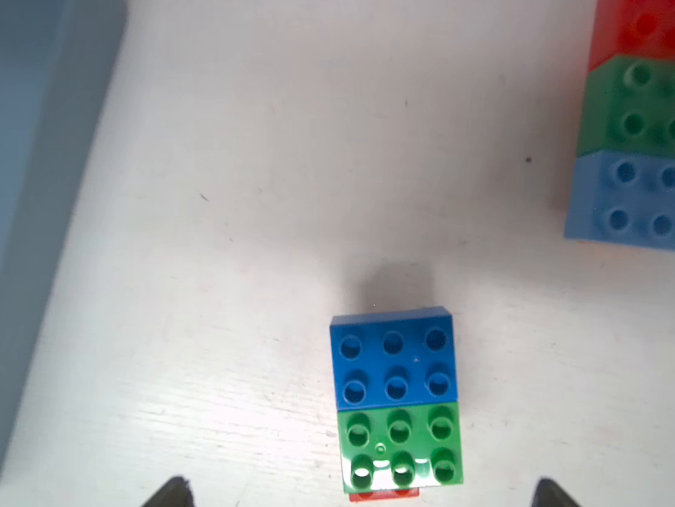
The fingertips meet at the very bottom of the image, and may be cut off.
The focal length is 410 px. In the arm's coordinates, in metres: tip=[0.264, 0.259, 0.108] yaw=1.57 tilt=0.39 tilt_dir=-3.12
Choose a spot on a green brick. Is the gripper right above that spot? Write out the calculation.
Green brick: at (657, 108)
Where the gripper would land: (356, 397)
Error right in the picture ≈ 0.109 m
Error up in the picture ≈ 0.102 m
Picture right, in the arm's axes = (cos(yaw), sin(yaw)) = (cos(1.57), sin(1.57)) = (0.001, 1.000)
Picture up, in the arm's axes = (-sin(yaw), cos(yaw)) = (-1.000, 0.001)
Move = error right × picture right + error up × picture up = 0.109 × (0.001, 1.000) + 0.102 × (-1.000, 0.001) = (-0.102, 0.109) m
Goal = tip + move = (0.264, 0.259) + (-0.102, 0.109) = (0.162, 0.368) m
Distance to move = √((-0.102)² + 0.109²) = 0.149 m
Lined up (within 0.02 m)? 0.149 ≥ 0.02, so no
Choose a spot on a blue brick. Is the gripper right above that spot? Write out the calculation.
Blue brick: at (393, 352)
Where the gripper would land: (356, 397)
Error right in the picture ≈ 0.014 m
Error up in the picture ≈ 0.016 m
Picture right, in the arm's axes = (cos(yaw), sin(yaw)) = (cos(1.57), sin(1.57)) = (0.001, 1.000)
Picture up, in the arm's axes = (-sin(yaw), cos(yaw)) = (-1.000, 0.001)
Move = error right × picture right + error up × picture up = 0.014 × (0.001, 1.000) + 0.016 × (-1.000, 0.001) = (-0.016, 0.014) m
Goal = tip + move = (0.264, 0.259) + (-0.016, 0.014) = (0.248, 0.273) m
Distance to move = √((-0.016)² + 0.014²) = 0.021 m
Lined up (within 0.02 m)? 0.021 ≥ 0.02, so no
